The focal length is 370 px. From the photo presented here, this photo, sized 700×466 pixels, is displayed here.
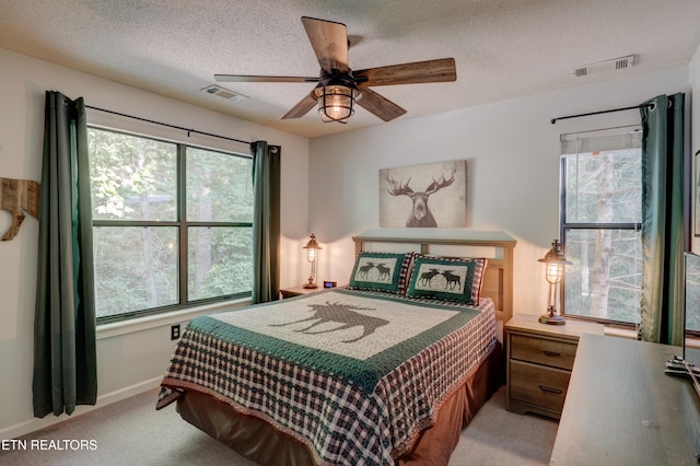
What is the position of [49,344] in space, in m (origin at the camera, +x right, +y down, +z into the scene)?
(-1.99, 0.74, 2.44)

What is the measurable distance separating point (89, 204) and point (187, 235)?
2.90ft

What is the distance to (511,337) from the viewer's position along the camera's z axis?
2.68m

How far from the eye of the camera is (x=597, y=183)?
288 cm

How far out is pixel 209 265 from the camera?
3619mm

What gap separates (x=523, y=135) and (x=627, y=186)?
2.83ft

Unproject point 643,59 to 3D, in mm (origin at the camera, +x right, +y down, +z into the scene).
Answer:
(1919, -1133, 2402)

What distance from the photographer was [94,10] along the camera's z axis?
75.2 inches

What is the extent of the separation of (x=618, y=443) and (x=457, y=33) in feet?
6.64

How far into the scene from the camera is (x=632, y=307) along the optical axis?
2.75 meters

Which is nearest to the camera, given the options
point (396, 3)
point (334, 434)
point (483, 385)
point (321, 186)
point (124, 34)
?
point (334, 434)

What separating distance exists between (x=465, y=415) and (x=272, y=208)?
2.69 metres

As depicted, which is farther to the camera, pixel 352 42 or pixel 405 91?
pixel 405 91

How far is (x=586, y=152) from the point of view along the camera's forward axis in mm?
2906

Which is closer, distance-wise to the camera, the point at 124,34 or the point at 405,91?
the point at 124,34

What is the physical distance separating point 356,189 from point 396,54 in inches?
78.7

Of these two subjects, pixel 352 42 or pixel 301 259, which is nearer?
pixel 352 42

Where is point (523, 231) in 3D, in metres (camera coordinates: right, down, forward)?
(1.48, -0.01, 3.14)

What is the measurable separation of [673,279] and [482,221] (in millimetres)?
1382

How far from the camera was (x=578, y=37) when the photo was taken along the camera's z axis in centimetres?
212

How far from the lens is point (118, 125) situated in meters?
2.84

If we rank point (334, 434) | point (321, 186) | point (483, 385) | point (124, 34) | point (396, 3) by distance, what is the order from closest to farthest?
point (334, 434)
point (396, 3)
point (124, 34)
point (483, 385)
point (321, 186)

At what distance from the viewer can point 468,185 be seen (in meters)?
3.44
